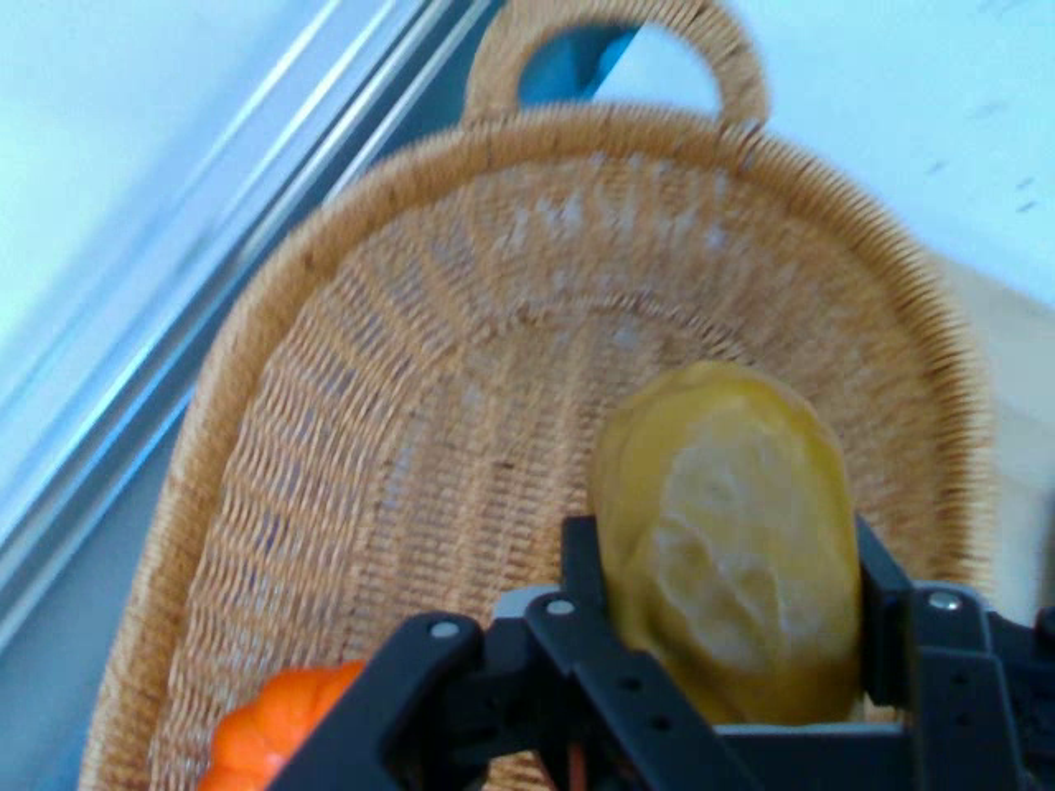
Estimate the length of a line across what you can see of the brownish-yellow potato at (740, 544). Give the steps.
True size ≈ 3.8 cm
Opposite edges: (604, 560), (853, 532)
Apparent size = √((853 − 604)² + (560 − 532)²) = 251 px
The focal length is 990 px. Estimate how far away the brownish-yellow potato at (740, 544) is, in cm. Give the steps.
Distance from the camera = focal length × true size ÷ apparent size = 990 × 3.8 ÷ 251 = 15.0 cm
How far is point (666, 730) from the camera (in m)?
0.102
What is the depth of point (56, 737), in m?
0.462
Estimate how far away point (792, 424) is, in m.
0.160
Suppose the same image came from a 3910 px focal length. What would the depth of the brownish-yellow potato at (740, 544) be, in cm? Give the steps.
Distance from the camera = focal length × true size ÷ apparent size = 3910 × 3.8 ÷ 251 = 59.2 cm
